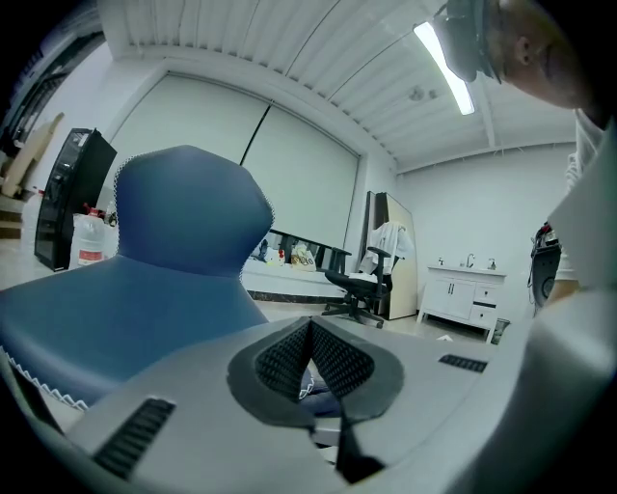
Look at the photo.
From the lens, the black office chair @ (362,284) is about 113.7 cm away.
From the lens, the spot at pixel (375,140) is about 226.0 cm away.
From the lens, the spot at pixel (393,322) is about 153.3 cm away.
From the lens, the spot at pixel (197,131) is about 120.7 cm away.
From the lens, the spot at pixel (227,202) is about 39.0 cm away.
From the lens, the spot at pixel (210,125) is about 127.5 cm away.
